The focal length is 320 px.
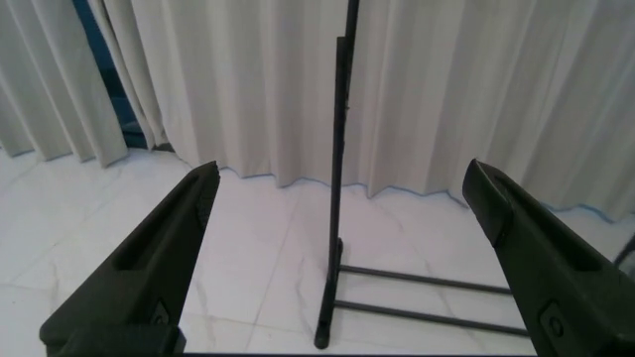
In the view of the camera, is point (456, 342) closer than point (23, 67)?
Yes

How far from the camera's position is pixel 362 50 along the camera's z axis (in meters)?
1.21

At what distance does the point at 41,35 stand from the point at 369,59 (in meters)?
1.36

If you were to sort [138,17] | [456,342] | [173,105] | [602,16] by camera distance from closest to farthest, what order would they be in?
[456,342] < [602,16] < [138,17] < [173,105]

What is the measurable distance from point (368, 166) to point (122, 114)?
1262 millimetres

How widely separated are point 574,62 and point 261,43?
3.631 ft

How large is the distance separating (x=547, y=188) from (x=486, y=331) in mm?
787

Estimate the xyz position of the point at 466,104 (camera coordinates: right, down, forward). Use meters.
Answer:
(0.585, -0.299, 1.249)

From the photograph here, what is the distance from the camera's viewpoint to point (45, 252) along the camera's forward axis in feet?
3.69

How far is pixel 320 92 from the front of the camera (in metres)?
1.32

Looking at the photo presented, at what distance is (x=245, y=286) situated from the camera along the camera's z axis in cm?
103.0

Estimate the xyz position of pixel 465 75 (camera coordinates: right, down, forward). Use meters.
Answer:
(0.555, -0.393, 1.192)

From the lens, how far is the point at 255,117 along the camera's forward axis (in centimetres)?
141.8

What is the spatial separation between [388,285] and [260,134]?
84.2 centimetres

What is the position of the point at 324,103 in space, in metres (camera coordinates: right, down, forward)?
(0.035, -0.321, 1.333)

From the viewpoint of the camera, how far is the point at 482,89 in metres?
1.20

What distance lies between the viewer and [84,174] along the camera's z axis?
153.3 centimetres

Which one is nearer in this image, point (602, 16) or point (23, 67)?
point (602, 16)

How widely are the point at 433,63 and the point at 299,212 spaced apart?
0.78 meters

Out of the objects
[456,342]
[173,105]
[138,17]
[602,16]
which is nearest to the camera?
[456,342]

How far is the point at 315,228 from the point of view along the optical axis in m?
1.27

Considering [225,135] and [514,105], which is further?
[225,135]

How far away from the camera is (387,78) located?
121.0 cm
